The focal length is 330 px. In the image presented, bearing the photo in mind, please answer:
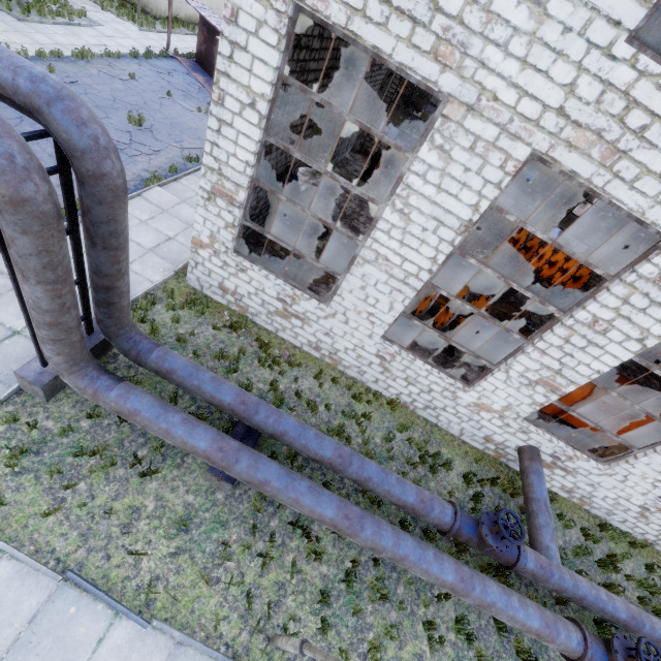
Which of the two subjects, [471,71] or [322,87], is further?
[322,87]

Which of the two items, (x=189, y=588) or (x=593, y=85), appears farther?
(x=189, y=588)

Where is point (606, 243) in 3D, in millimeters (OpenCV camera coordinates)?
(18247, -5764, 21828)

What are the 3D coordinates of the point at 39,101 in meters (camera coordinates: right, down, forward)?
(-3.32, -2.61, 3.77)

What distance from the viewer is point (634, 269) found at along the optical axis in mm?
6074

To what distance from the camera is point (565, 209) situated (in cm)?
2069

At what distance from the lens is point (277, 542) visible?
6539mm

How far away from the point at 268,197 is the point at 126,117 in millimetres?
8373

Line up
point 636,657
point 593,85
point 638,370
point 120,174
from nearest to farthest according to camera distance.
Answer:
point 120,174
point 593,85
point 636,657
point 638,370

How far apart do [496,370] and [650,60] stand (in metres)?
6.11

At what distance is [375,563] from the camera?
22.9ft

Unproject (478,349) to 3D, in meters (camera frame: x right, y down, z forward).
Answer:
(5.92, 0.76, 13.20)

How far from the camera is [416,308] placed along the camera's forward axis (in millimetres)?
12570

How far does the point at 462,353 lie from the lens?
12523 mm

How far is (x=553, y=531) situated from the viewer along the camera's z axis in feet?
25.8

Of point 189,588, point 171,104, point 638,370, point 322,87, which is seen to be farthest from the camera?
point 638,370

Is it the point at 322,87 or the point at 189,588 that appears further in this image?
the point at 322,87

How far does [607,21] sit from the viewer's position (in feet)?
14.2

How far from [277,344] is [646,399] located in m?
12.8

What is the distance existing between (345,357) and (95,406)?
603cm

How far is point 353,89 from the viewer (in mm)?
14516

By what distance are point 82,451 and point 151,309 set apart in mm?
3802

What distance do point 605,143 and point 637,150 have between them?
1.52 ft
